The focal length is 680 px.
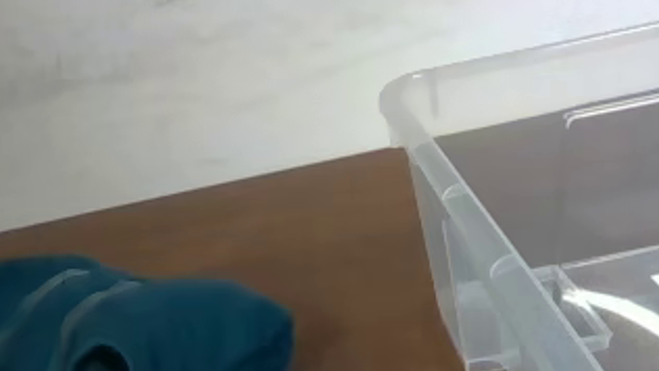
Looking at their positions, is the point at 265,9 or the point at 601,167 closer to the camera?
the point at 601,167

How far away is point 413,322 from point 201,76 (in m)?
0.30

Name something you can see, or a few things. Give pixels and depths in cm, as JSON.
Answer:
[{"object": "white wall", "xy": [17, 23], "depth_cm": 54.8}]

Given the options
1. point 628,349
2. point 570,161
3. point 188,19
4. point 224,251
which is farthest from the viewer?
point 188,19

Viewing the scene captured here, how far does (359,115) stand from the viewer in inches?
24.48

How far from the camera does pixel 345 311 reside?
16.52 inches

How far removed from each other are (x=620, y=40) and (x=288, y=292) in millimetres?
241

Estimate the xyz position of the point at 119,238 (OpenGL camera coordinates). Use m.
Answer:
(-0.179, -0.045, -0.561)

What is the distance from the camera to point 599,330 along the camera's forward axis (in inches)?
14.29

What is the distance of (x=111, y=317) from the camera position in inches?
12.13

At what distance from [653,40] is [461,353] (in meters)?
0.19

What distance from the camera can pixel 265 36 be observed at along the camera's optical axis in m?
0.58

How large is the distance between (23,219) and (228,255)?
23.7 cm

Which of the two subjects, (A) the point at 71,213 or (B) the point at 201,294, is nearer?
(B) the point at 201,294

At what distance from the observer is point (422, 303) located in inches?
16.31

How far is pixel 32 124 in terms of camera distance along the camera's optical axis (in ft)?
1.91

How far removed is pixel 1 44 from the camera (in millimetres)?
552

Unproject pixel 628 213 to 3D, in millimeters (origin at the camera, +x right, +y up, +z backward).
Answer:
(174, -18, -413)
